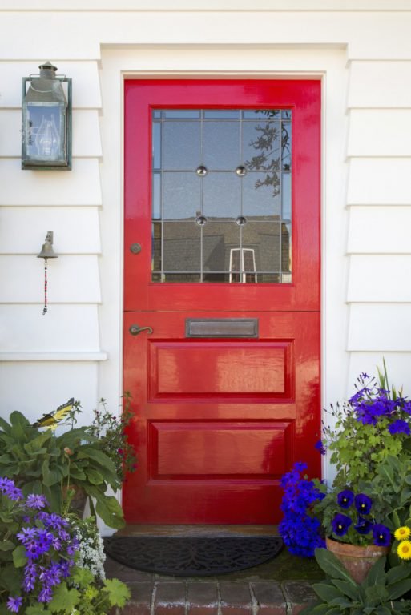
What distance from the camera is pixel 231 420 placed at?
329cm

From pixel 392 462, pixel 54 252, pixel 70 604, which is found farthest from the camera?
pixel 54 252

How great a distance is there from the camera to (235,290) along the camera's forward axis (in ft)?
10.9

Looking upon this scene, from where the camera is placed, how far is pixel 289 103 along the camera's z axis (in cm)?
332

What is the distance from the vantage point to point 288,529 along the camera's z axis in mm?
2896

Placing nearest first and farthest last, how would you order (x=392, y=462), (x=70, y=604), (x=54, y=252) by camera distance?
(x=70, y=604) < (x=392, y=462) < (x=54, y=252)

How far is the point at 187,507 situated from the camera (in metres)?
3.28

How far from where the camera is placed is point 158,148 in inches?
131

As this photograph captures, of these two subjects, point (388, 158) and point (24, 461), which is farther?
point (388, 158)

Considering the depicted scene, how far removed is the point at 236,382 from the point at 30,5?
2.22m

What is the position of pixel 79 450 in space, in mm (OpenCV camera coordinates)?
(-543, 618, 2664)

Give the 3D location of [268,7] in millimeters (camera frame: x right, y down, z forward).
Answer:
(325, -1540, 3166)

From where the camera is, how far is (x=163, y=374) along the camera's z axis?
10.8 ft

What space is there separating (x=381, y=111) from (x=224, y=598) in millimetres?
2433

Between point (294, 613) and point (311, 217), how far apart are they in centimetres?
192

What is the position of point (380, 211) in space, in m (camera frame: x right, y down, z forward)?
(0.90, -0.50, 3.18)

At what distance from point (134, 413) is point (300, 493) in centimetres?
96

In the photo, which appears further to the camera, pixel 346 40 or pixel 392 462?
pixel 346 40

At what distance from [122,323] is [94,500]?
0.92m

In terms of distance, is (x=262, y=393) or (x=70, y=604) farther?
(x=262, y=393)

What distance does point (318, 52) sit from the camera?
128 inches

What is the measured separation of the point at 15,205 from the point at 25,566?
178cm

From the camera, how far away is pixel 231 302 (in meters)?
3.30
